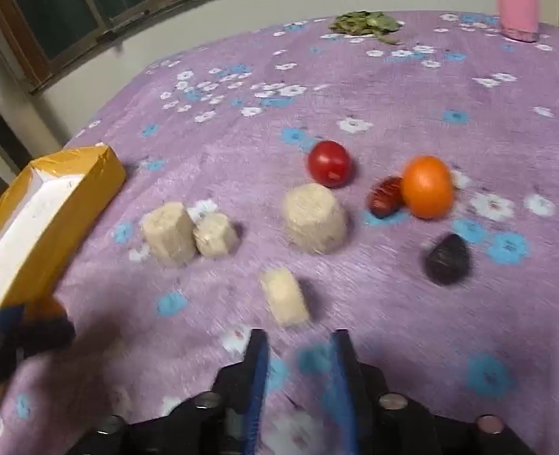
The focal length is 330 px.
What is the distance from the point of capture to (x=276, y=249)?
191 millimetres

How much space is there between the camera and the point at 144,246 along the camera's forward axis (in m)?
0.231

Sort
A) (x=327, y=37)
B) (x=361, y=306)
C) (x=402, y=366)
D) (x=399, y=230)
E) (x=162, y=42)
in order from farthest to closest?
(x=162, y=42)
(x=327, y=37)
(x=399, y=230)
(x=361, y=306)
(x=402, y=366)

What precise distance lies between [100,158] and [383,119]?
0.263 meters

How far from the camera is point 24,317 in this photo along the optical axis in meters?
0.139

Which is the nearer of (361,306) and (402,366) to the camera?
(402,366)

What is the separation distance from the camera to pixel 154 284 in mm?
202

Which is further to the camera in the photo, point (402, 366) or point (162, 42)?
point (162, 42)

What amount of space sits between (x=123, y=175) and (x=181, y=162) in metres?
0.073

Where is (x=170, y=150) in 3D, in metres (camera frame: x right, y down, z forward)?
(-0.114, -0.081, 0.321)

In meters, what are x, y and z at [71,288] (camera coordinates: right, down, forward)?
(-0.175, 0.047, 0.229)

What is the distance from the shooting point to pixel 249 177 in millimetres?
243

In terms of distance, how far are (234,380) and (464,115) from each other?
0.260 meters

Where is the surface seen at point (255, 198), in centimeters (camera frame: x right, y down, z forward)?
(-1.7, -2.0, 22.6)

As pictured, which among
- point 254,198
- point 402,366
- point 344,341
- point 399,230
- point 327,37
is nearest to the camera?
point 344,341

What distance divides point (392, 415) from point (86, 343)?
0.671 feet

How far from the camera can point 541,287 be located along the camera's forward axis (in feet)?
0.408

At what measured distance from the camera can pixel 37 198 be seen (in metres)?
0.375

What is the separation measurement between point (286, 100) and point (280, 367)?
10.22 inches

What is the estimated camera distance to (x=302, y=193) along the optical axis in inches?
6.83

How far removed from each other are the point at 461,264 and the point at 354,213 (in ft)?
0.243

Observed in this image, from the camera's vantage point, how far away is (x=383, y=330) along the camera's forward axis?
141mm
